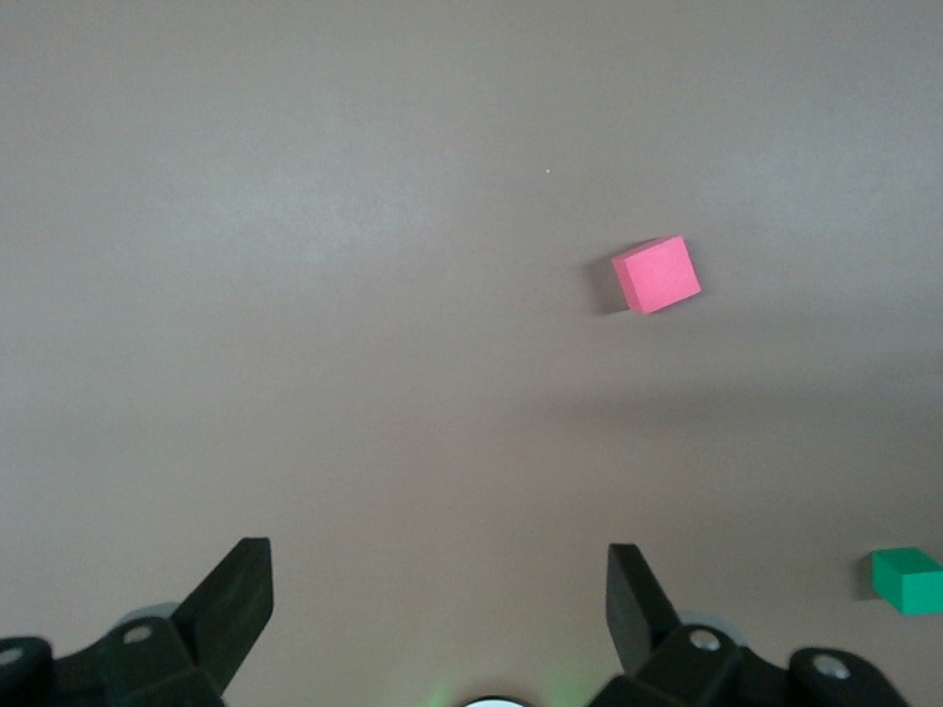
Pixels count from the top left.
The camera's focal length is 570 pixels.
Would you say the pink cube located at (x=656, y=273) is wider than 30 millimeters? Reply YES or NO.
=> YES
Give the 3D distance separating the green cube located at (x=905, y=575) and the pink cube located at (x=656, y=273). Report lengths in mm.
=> 436 millimeters
